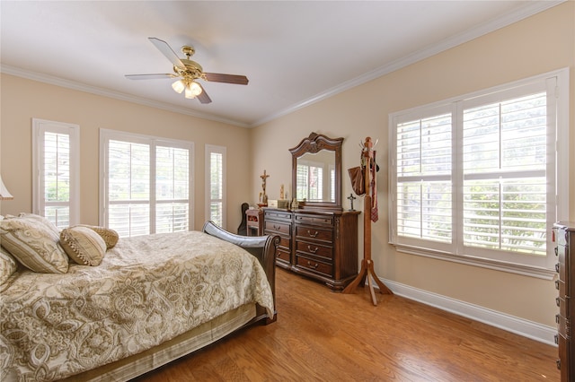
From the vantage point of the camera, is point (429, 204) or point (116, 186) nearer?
point (429, 204)

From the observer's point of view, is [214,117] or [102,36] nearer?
[102,36]

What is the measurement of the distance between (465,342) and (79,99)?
5442 mm

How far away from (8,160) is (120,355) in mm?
3233

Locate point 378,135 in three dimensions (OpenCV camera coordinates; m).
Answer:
(1.19, -0.72, 2.99)

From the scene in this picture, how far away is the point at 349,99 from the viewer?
331cm

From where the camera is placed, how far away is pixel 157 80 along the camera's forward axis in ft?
10.5

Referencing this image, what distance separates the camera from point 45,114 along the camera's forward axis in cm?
312

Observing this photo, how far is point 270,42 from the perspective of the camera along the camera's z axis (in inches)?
94.5

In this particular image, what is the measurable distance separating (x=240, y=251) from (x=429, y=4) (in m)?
2.64

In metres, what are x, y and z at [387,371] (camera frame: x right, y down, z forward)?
(0.70, 1.26, 1.60)

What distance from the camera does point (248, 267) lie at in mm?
1986

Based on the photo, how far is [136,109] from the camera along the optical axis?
3.86 metres

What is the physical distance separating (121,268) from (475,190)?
3.08 metres

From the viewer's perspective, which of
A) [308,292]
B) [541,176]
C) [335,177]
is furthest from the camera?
[335,177]

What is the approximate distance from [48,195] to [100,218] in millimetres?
661

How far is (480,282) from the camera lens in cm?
223

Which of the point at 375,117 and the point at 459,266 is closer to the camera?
the point at 459,266

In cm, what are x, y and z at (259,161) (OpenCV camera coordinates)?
(-63, -65, 508)

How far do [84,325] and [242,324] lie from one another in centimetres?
111

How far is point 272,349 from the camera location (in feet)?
5.99

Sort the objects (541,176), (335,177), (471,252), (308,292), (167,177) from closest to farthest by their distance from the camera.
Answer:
(541,176), (471,252), (308,292), (335,177), (167,177)

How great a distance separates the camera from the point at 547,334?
189 centimetres
